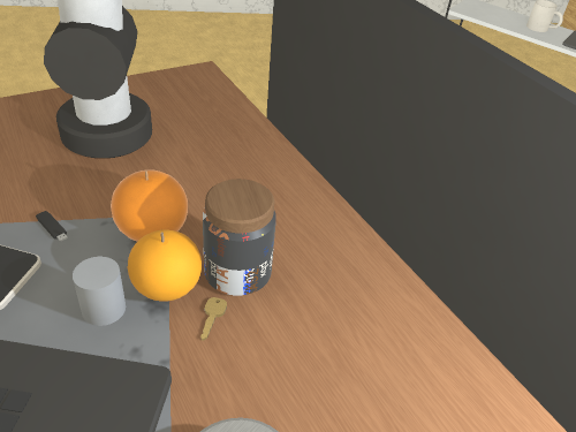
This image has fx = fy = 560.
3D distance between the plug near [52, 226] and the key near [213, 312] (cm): 20.1
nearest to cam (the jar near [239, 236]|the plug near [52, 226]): jar
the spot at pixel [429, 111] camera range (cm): 65.5
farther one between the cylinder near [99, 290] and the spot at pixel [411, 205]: spot at pixel [411, 205]
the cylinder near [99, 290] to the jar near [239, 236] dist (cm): 12.4
